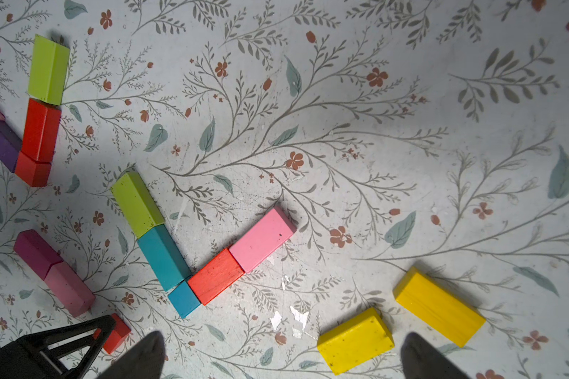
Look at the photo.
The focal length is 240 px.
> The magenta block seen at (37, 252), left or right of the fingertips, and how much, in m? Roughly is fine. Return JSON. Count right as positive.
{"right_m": -0.31}
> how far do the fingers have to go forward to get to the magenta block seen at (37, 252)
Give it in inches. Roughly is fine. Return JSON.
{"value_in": 7}
